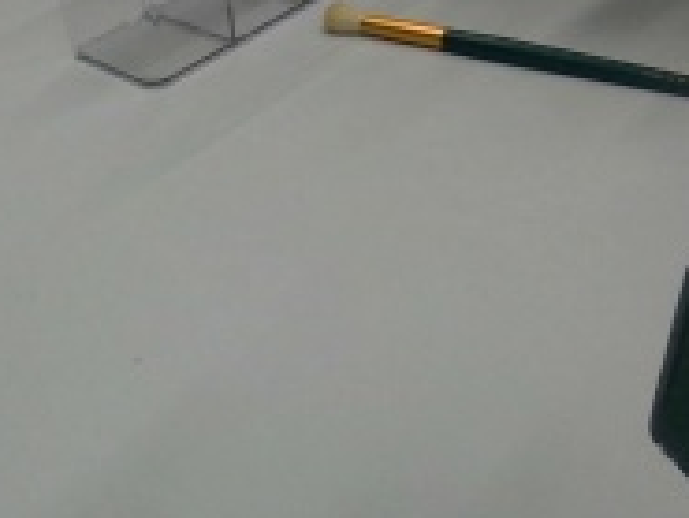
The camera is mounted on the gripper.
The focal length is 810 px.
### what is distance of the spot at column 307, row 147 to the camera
10.9 in

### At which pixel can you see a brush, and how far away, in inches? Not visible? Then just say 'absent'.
column 541, row 54, 12.0 in

